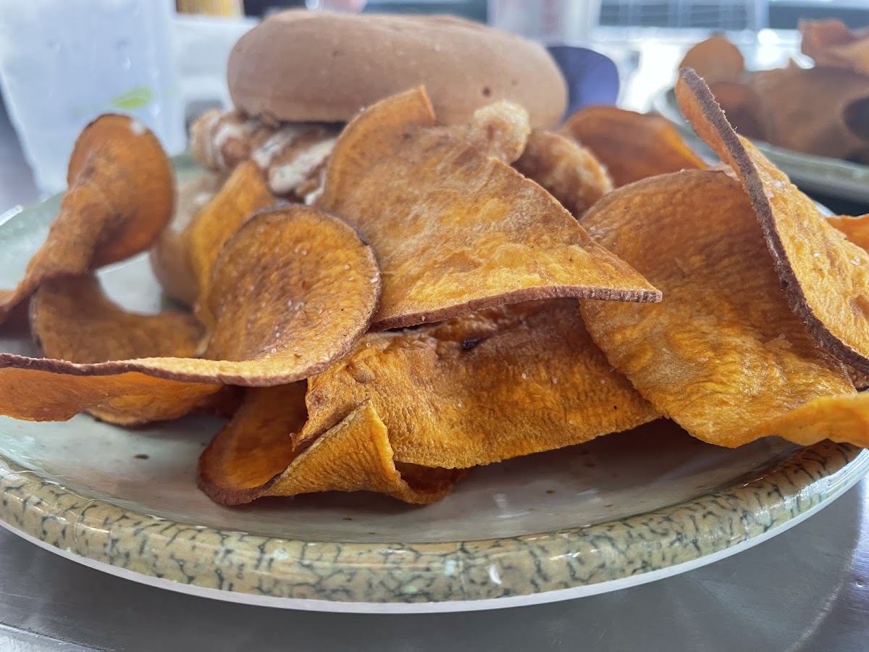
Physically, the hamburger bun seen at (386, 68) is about 96 millimetres in length.
